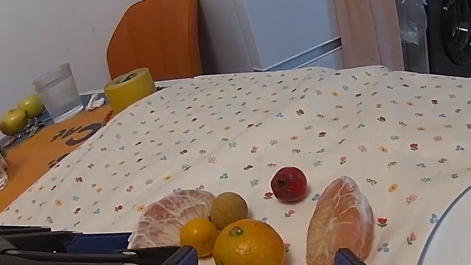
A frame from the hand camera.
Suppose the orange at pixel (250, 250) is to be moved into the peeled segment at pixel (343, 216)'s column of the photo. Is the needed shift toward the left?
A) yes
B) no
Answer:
B) no
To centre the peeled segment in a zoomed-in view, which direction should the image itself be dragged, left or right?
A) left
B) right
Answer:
A) left
